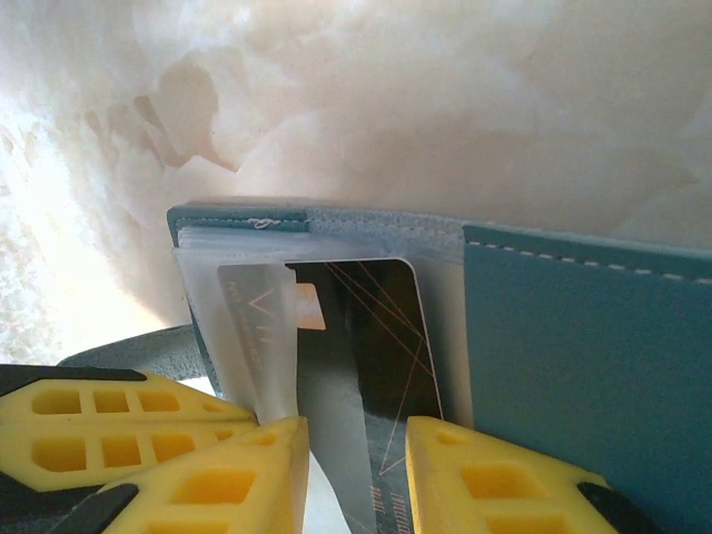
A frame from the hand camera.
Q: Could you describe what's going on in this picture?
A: A teal card holder with pale stitching lies open on a cream, marbled surface, showing clear plastic sleeves and a dark card with thin coppery lines. Yellow gripper fingers with cut-out holes reach in from the bottom, on either side of the card's lower part.
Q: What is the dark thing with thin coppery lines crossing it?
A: A plastic card
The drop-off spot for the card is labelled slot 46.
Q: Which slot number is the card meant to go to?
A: The card is meant to go to slot 46.
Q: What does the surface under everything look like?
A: Glossy, cream and tan marbled
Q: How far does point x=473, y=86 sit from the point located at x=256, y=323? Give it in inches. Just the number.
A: 2.9
